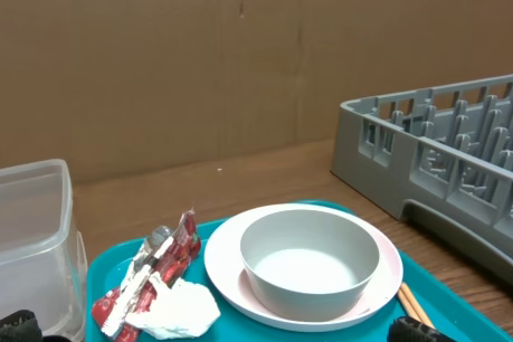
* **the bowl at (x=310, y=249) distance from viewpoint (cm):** 38
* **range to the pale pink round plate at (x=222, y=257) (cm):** 37
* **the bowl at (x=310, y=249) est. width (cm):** 12
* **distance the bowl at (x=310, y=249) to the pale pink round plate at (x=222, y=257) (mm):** 91
